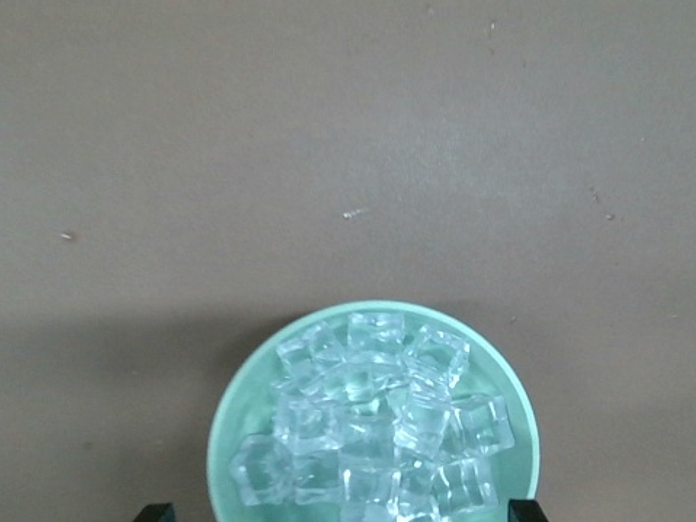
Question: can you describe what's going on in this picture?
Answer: a round, pale green bowl full of clear, ice-like cubes sits on a plain brownish-grey surface. two dark gripper tips poke in at the bottom edge, and there are a few small wet-looking specks scattered around the surface.

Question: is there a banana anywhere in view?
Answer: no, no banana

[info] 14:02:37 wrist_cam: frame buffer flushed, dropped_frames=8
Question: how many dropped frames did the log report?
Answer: the log reported 8 dropped frames.

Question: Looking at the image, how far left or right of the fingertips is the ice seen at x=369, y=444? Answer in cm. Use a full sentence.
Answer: The sideways correction needed to align the end effector with the ice seen at x=369, y=444 is 0.7 cm right.

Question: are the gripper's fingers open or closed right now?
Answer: open, fingers spread apart

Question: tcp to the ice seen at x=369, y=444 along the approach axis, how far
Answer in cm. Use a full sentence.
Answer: The ice seen at x=369, y=444 lies ahead of the gripper tips, along the gripper axis, by 8.2 cm.

